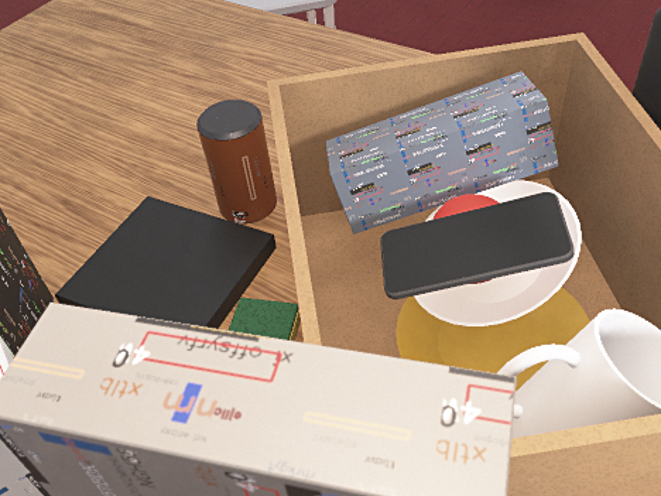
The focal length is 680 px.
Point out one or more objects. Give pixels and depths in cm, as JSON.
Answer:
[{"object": "can", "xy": [237, 160], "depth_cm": 68.7}, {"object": "box", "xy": [171, 266], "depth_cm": 68.9}]

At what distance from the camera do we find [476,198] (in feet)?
1.935

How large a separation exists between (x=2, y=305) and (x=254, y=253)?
0.241 m

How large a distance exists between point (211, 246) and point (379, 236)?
175 mm

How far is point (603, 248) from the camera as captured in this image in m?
0.651

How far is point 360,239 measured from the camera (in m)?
0.721

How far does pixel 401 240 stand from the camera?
1.882ft

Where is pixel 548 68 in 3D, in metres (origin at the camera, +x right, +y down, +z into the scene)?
(0.208, -0.171, 0.662)

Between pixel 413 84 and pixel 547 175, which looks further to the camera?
pixel 547 175

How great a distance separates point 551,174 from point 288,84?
312 millimetres

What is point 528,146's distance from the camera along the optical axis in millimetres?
595

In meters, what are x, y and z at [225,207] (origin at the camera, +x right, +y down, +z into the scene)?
(-0.114, -0.044, 0.740)

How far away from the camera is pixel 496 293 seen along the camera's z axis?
0.612 metres

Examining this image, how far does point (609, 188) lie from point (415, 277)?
21.3 cm

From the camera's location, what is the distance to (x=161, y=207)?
753 millimetres

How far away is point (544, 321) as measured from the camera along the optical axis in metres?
0.622
